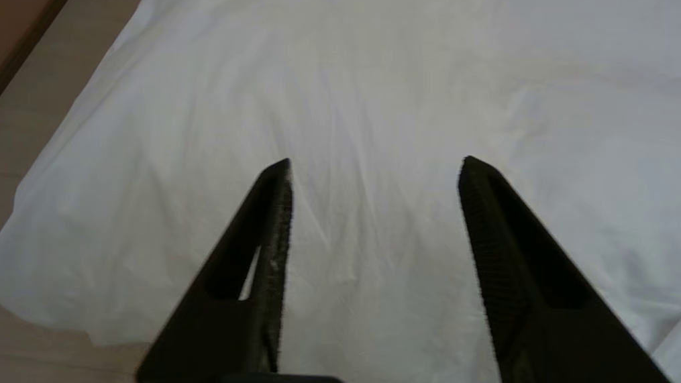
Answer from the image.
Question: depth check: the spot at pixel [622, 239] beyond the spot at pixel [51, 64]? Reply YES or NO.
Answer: NO

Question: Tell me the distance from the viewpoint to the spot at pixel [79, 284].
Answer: About 45.8 centimetres.

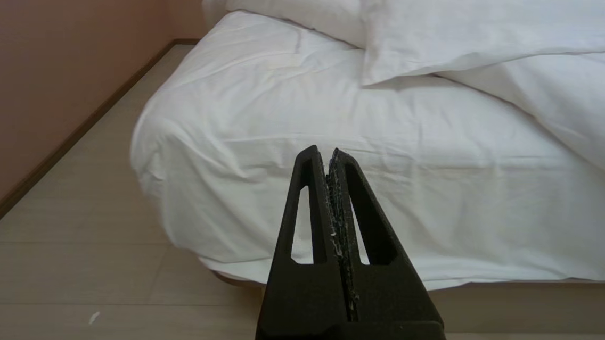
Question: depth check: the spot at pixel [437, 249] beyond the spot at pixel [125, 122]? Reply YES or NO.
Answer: NO

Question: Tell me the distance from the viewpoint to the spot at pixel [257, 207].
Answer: About 49.6 centimetres.

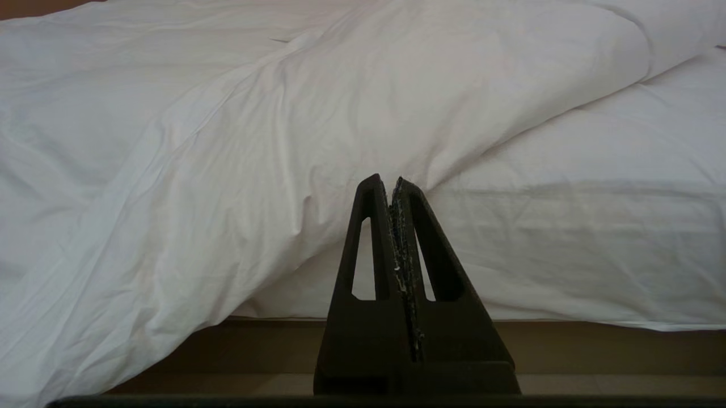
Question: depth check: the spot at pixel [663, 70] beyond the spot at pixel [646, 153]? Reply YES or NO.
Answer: YES

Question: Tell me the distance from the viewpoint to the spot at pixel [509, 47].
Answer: About 45.5 centimetres.

